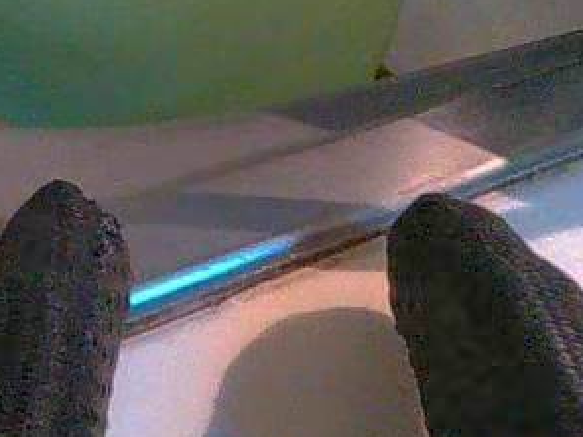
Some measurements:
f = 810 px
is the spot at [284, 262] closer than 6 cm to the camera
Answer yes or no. No
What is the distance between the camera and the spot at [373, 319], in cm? 12.0 cm
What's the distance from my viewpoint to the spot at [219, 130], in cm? 14.3 cm
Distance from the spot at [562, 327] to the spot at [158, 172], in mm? 77 mm
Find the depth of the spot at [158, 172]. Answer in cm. 13.4 cm
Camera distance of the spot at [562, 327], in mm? 75 mm
